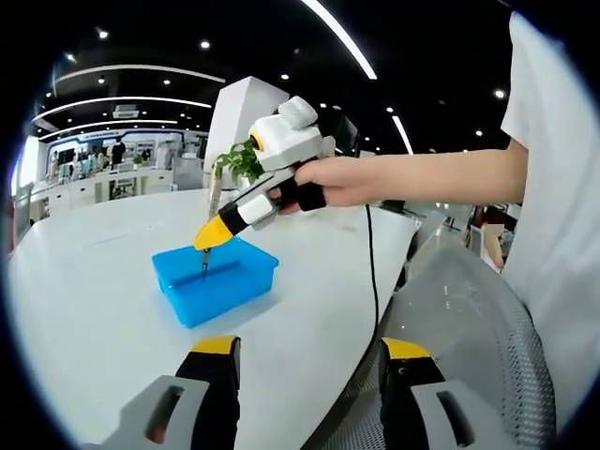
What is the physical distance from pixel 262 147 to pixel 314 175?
0.226ft

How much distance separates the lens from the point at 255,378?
16.1 cm

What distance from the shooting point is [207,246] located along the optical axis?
0.622ft

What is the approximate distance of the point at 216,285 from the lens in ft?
0.69

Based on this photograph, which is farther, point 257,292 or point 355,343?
point 257,292

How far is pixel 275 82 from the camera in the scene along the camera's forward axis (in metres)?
2.46

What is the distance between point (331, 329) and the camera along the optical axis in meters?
0.25

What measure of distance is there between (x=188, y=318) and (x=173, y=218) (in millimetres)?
474

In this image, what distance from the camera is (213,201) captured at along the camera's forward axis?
793 mm

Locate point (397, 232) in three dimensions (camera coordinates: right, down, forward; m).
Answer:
(0.413, -0.051, 0.896)

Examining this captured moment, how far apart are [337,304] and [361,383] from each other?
5.89 inches

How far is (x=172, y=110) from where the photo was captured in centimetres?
311.5

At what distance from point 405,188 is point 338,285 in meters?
0.23

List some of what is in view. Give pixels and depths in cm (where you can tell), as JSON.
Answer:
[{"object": "grey mesh chair", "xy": [468, 318]}, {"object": "blue container", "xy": [220, 292], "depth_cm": 22.0}, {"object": "tweezers", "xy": [203, 264]}]

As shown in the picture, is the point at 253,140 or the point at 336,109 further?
the point at 336,109

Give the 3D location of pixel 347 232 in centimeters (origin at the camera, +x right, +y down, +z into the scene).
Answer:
(13.1, -4.3, 72.2)

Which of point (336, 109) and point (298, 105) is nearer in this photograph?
point (298, 105)

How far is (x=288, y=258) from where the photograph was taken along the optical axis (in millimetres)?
436
